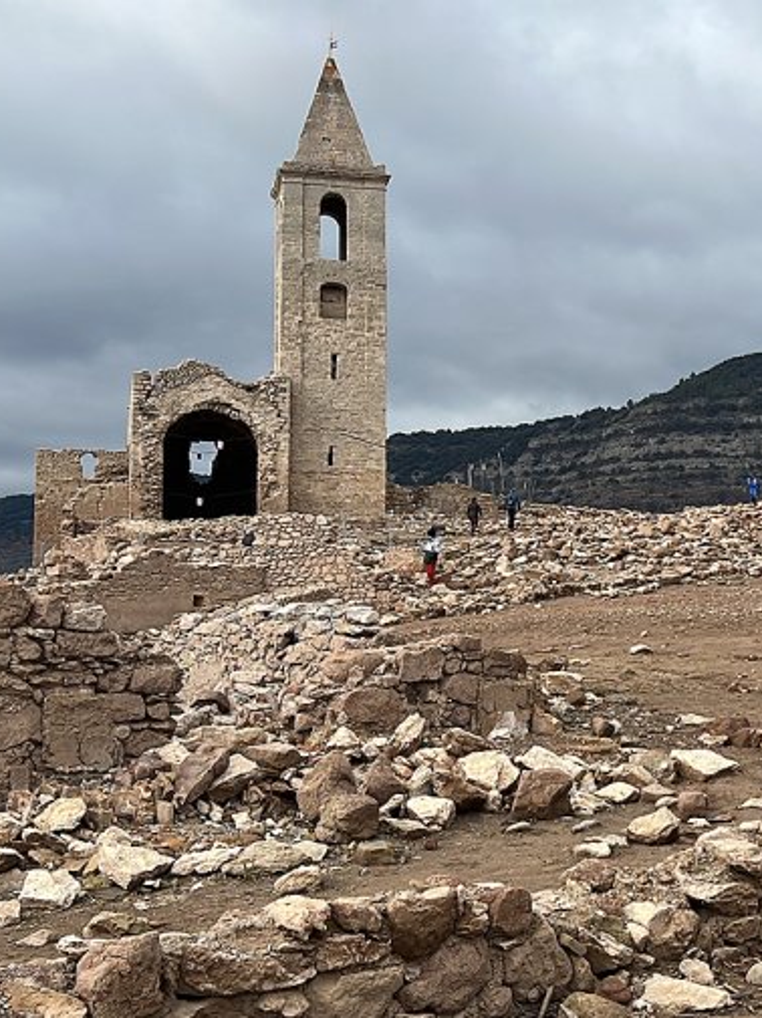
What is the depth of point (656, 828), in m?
7.531
